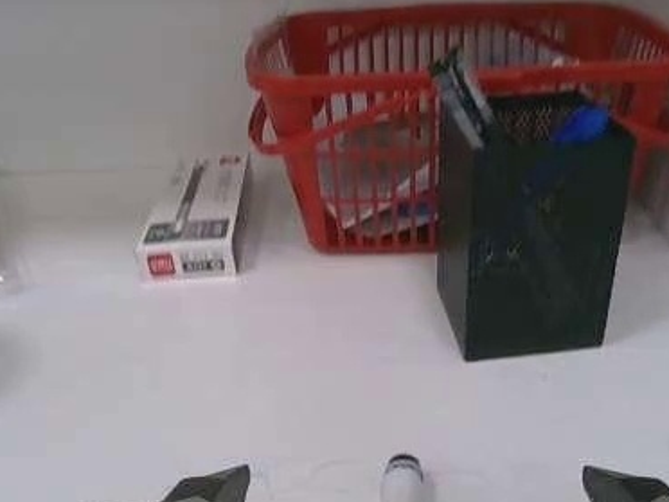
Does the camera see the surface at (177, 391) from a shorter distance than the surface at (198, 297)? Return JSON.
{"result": true}
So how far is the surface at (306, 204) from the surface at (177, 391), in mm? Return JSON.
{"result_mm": 140}
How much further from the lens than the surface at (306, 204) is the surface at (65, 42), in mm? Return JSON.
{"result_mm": 129}
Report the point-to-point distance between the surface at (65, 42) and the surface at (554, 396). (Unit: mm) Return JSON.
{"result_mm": 443}
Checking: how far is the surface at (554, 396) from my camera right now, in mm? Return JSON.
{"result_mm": 314}
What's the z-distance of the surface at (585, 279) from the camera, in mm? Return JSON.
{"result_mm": 322}
